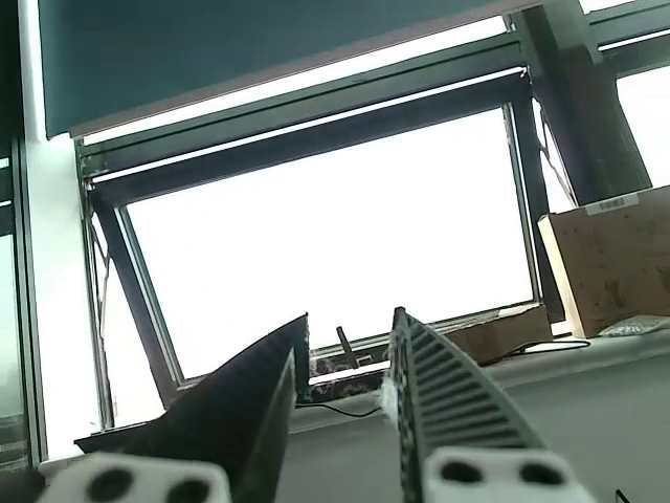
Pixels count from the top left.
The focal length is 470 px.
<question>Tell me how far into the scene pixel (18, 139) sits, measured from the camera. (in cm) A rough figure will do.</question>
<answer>99</answer>
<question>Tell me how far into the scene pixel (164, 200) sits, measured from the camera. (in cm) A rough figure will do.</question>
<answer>106</answer>
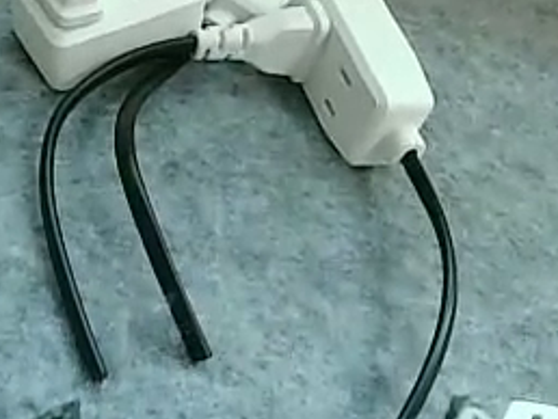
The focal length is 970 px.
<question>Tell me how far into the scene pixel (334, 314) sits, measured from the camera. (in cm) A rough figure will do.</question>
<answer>25</answer>
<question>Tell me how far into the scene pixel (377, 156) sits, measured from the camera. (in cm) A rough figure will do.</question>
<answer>28</answer>
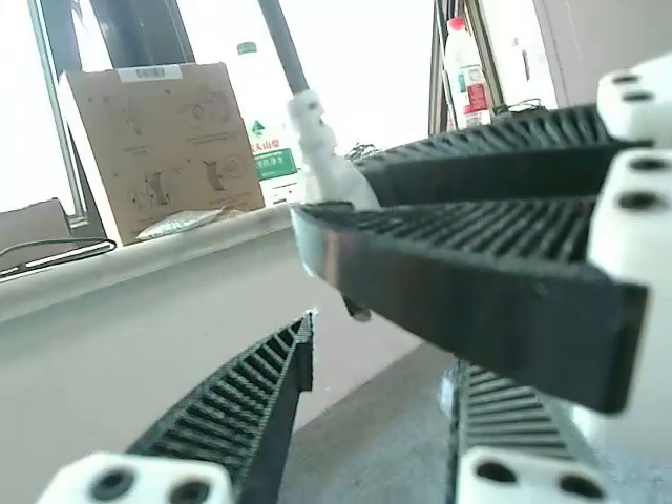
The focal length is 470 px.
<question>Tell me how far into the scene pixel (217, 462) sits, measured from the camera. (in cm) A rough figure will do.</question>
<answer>8</answer>
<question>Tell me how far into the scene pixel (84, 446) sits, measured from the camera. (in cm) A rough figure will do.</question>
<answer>44</answer>
